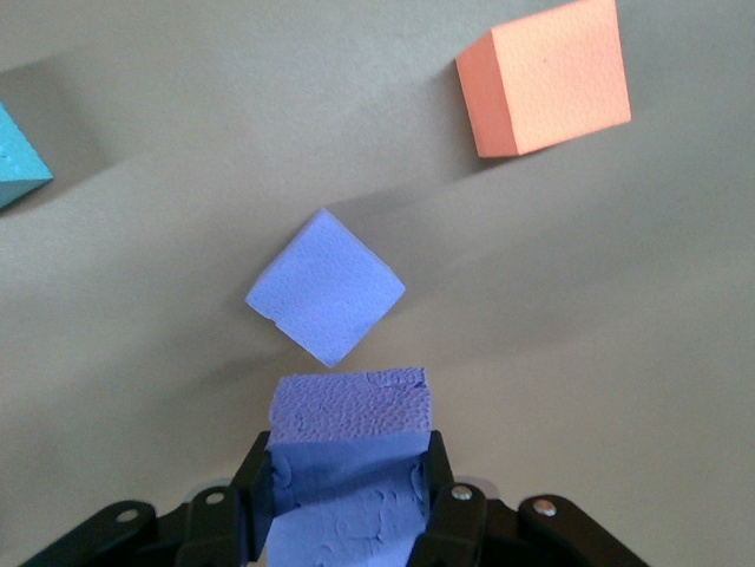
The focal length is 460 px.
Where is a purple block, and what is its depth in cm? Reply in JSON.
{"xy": [349, 436], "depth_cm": 13.6}
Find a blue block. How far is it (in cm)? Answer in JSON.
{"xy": [326, 288], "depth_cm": 23.4}
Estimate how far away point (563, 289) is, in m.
0.309
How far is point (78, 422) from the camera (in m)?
0.295
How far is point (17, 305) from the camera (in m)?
0.273
